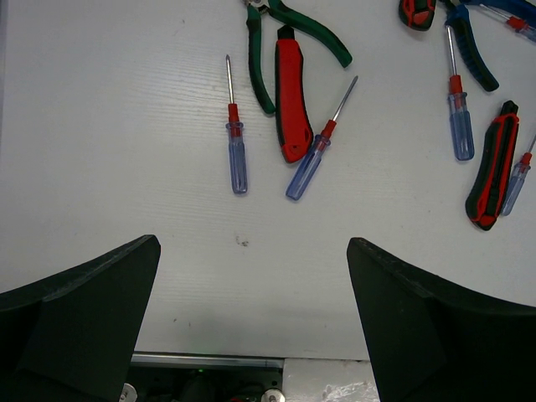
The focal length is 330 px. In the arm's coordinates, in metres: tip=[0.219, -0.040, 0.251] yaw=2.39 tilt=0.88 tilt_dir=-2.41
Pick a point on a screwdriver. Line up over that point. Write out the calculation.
Screwdriver: pixel (311, 161)
Going straight down, the gripper lands at: (240, 219)
Offset right in the image ≈ 0.081 m
Offset up in the image ≈ 0.067 m
Image right, in the arm's axes = (cos(yaw), sin(yaw)) = (cos(2.39), sin(2.39)) = (-0.731, 0.683)
Image up, in the arm's axes = (-sin(yaw), cos(yaw)) = (-0.683, -0.731)
Move = offset right × image right + offset up × image up = 0.081 × (-0.731, 0.683) + 0.067 × (-0.683, -0.731) = (-0.105, 0.006) m
Target = tip + move = (0.219, -0.040) + (-0.105, 0.006) = (0.114, -0.034) m
Distance to move = √((-0.105)² + 0.006²) = 0.105 m
Already lined up (within 0.02 m)? 0.105 ≥ 0.02, so no
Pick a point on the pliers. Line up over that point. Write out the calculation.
Pliers: pixel (336, 46)
Going straight down, the gripper lands at: (240, 219)
Offset right in the image ≈ 0.109 m
Offset up in the image ≈ 0.199 m
Image right, in the arm's axes = (cos(yaw), sin(yaw)) = (cos(2.39), sin(2.39)) = (-0.731, 0.683)
Image up, in the arm's axes = (-sin(yaw), cos(yaw)) = (-0.683, -0.731)
Move = offset right × image right + offset up × image up = 0.109 × (-0.731, 0.683) + 0.199 × (-0.683, -0.731) = (-0.216, -0.071) m
Target = tip + move = (0.219, -0.040) + (-0.216, -0.071) = (0.003, -0.111) m
Distance to move = √((-0.216)² + (-0.071)²) = 0.227 m
Already lined up (within 0.02 m)? 0.227 ≥ 0.02, so no
